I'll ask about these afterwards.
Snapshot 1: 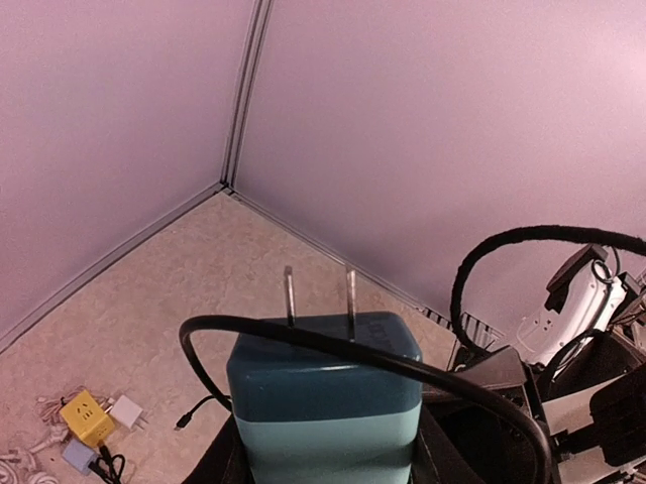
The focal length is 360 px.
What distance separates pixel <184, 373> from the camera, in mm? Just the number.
554
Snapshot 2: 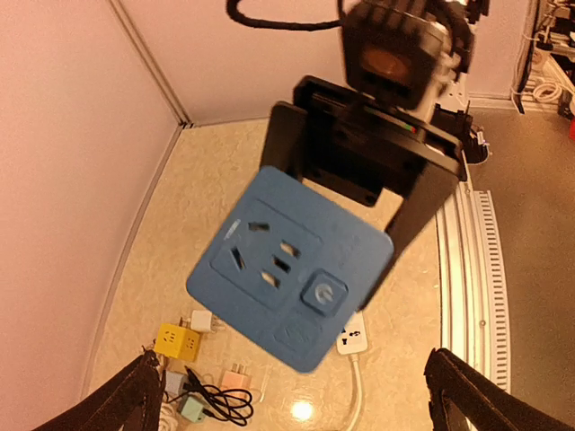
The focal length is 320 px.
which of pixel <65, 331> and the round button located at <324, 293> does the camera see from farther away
pixel <65, 331>
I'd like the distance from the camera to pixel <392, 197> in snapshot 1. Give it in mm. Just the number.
781
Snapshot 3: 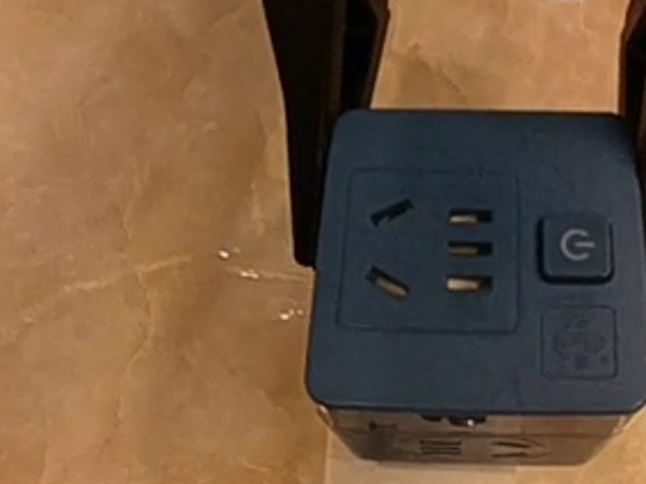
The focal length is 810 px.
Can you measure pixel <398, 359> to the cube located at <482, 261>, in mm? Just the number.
22
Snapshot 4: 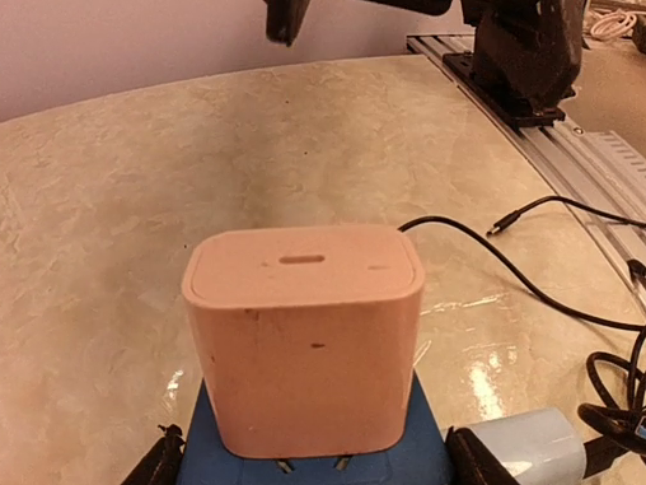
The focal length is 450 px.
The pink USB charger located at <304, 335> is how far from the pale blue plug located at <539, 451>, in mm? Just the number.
75
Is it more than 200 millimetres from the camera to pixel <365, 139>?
yes
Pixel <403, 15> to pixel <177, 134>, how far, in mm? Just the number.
402
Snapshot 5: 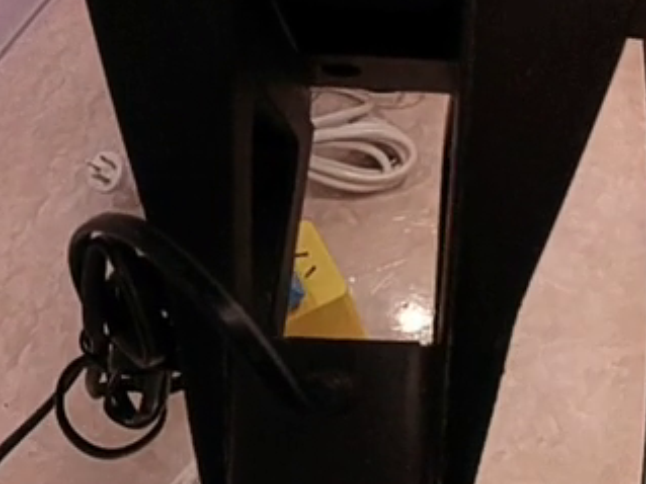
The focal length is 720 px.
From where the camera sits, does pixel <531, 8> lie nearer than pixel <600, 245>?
yes
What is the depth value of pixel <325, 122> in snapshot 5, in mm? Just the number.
563
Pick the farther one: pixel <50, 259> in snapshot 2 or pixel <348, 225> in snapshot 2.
pixel <50, 259> in snapshot 2
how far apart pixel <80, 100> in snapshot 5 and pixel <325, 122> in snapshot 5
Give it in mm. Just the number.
276
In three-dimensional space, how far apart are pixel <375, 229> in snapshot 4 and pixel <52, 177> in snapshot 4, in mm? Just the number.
412
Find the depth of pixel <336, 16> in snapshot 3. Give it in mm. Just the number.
149
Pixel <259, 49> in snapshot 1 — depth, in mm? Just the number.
735
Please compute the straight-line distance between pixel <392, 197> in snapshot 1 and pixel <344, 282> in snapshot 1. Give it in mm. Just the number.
223
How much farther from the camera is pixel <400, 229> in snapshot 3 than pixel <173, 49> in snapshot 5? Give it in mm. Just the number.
62
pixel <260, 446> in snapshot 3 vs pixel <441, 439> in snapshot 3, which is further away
pixel <260, 446> in snapshot 3
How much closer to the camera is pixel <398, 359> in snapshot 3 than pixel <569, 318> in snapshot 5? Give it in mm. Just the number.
281
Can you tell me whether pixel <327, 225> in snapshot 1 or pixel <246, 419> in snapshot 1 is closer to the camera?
pixel <246, 419> in snapshot 1
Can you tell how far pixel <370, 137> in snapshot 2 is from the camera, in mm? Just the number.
152
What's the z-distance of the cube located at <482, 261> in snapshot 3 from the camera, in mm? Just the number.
137
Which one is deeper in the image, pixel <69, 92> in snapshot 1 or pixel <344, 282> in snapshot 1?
pixel <344, 282> in snapshot 1
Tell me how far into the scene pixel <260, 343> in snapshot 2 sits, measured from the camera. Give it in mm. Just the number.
107
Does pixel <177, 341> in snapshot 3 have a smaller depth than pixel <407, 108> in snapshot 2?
no
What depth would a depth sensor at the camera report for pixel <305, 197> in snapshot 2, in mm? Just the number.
114
